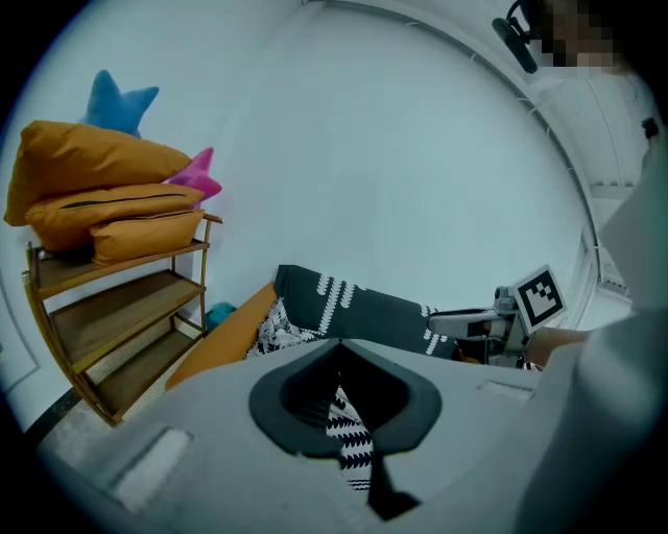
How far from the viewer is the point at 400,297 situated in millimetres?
828

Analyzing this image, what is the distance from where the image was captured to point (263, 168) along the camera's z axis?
691mm

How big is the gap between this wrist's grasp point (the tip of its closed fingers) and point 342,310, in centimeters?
66.8

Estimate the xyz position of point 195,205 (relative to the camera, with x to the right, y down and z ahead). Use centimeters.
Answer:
(-55.9, -23.9, 48.6)

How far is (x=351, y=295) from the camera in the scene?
0.768 metres

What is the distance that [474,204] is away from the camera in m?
0.734

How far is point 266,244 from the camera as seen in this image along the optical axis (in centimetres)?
76.6

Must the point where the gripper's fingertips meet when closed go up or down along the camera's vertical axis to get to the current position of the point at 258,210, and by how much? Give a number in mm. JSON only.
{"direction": "up", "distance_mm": 337}

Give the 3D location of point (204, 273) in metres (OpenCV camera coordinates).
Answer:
(-0.632, 0.041, 0.629)

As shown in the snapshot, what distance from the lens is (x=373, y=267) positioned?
0.796 meters

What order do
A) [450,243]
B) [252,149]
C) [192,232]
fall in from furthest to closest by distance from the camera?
[450,243], [252,149], [192,232]

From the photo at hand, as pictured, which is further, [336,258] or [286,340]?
[336,258]

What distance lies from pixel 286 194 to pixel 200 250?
583 mm

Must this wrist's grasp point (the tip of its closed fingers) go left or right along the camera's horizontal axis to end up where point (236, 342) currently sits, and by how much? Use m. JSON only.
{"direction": "left", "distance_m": 0.286}

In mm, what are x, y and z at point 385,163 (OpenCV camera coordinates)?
(257, -521, 697)

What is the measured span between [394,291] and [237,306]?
90.3cm

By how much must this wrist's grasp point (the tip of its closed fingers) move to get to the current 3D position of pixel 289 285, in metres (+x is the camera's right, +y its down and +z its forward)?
(-0.226, 0.042, 0.623)

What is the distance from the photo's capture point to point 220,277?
0.792 meters

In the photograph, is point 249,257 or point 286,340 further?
point 249,257

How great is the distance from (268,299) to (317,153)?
2.403 feet

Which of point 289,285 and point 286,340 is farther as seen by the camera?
point 289,285

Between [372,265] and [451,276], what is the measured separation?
0.510 meters

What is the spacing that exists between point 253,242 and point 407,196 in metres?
0.836

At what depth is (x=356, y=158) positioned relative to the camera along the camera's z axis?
69.1 cm

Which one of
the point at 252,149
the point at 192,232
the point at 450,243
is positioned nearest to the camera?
the point at 192,232

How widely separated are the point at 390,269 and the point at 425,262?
0.206 m

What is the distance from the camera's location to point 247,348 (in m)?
0.416
